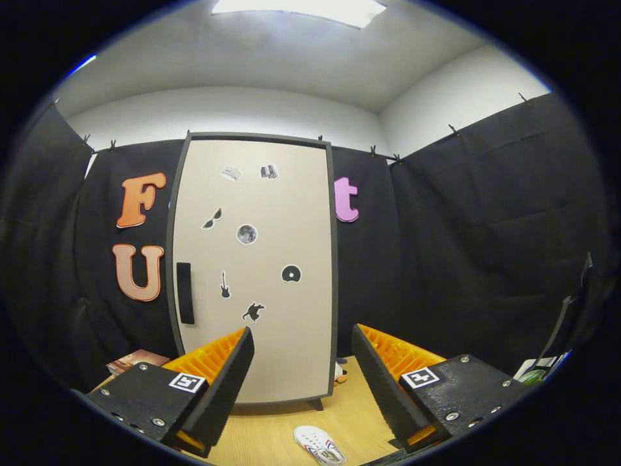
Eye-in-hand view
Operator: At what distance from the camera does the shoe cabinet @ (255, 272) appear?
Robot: 40.4 cm
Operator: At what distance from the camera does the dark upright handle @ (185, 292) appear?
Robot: 32.3 cm
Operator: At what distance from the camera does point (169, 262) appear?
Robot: 34.2 cm
